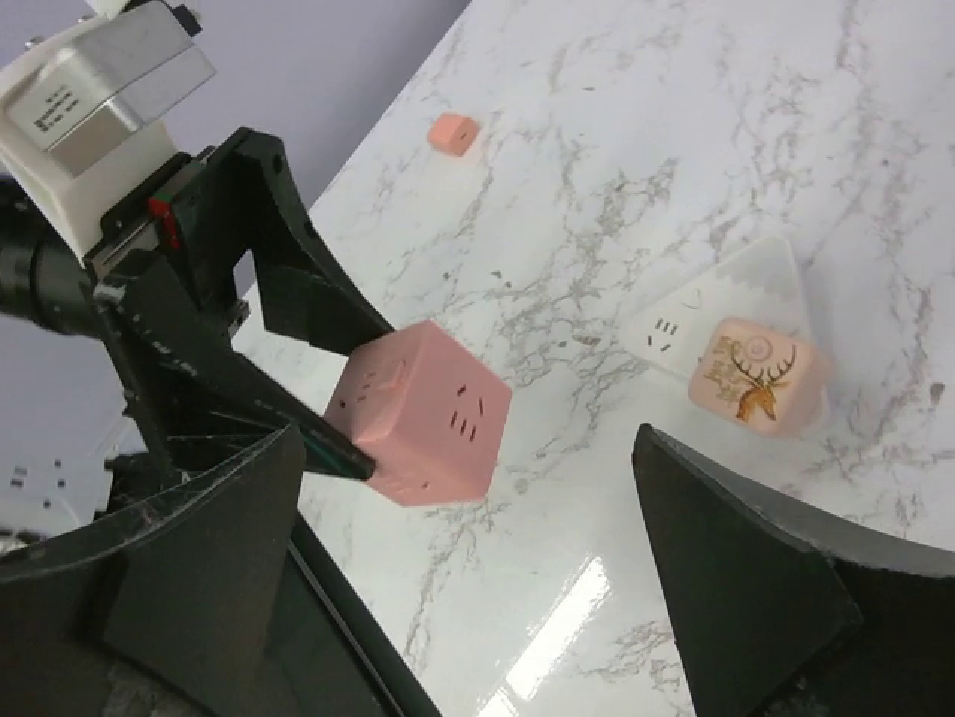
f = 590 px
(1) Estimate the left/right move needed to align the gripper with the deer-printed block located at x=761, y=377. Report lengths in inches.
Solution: 6 inches right, approximately.
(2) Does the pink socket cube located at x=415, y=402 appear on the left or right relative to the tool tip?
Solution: Pretty sure it's left.
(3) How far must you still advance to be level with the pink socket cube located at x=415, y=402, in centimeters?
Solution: 6 centimeters in the pointing direction.
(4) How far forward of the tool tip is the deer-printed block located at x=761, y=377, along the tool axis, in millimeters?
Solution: About 120 millimeters, forward only.
